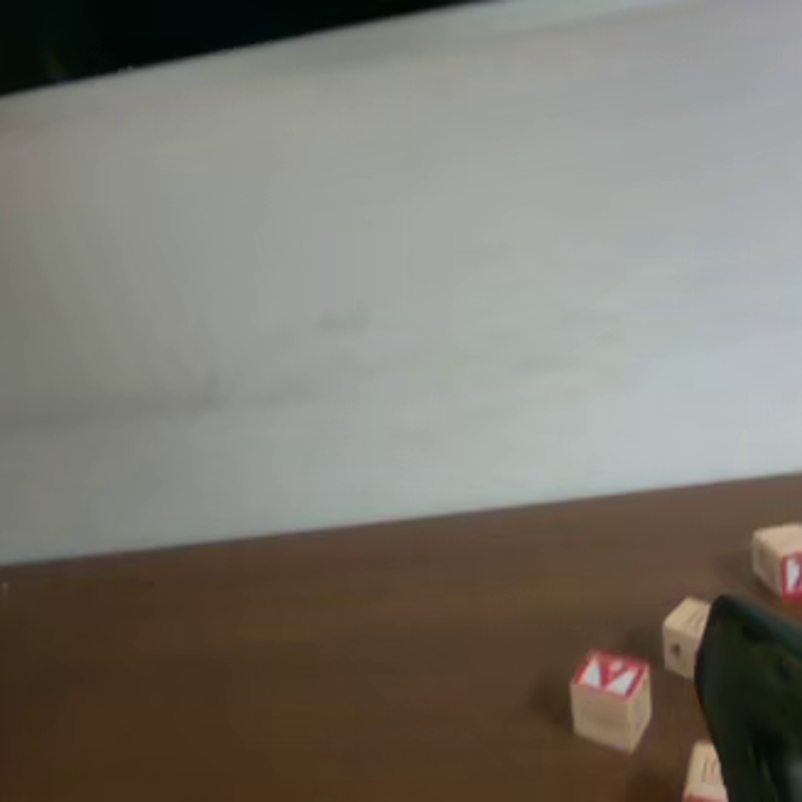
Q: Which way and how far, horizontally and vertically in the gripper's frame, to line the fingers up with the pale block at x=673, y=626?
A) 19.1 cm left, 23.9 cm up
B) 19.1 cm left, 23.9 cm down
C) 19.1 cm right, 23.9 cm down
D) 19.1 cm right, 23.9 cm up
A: C
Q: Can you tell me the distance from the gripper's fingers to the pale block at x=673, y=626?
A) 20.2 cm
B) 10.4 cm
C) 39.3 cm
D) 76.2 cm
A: C
